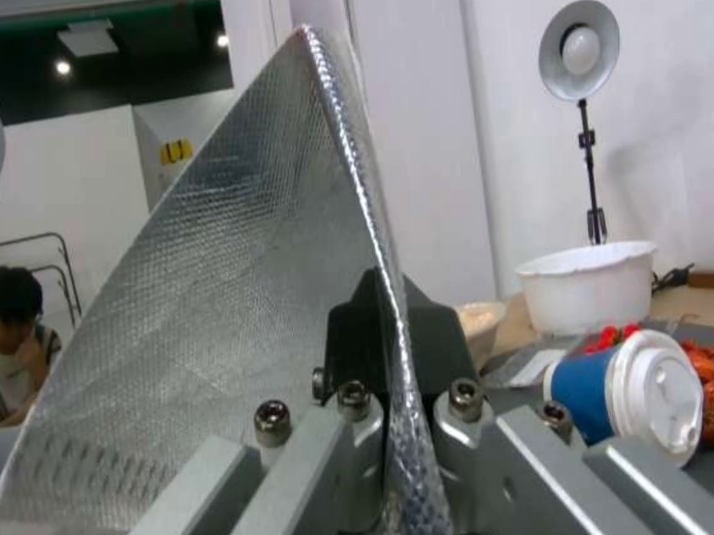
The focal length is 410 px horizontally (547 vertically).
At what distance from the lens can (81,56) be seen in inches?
189.72

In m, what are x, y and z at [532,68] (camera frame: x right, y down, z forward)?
(0.487, -0.413, 1.153)

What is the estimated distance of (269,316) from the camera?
0.571 ft

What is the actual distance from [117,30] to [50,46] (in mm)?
733

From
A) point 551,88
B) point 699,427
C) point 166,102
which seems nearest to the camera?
point 699,427

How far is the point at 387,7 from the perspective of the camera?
4.386 feet

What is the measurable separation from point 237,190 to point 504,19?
1.29 metres

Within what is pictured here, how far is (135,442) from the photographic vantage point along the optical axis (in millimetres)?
164

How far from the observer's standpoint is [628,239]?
37.33 inches

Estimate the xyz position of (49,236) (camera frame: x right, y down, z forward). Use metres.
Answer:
(-2.100, -0.158, 2.748)

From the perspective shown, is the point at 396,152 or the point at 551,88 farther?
the point at 396,152

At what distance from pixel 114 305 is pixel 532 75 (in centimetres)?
122.8

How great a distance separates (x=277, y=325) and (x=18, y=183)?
3.47 metres

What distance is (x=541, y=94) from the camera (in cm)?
113.6

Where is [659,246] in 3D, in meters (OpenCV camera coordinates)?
(0.642, -0.033, 0.876)

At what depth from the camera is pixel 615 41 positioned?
66.0 cm

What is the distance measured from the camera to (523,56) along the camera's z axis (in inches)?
46.62

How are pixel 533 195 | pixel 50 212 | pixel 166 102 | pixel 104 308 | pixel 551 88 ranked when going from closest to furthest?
pixel 104 308 → pixel 551 88 → pixel 533 195 → pixel 50 212 → pixel 166 102

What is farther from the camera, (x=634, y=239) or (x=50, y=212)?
(x=50, y=212)

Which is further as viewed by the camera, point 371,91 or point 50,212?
point 50,212

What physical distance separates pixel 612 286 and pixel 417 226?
2.585 feet

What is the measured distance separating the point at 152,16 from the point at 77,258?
239.2cm

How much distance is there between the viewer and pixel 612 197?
972 millimetres
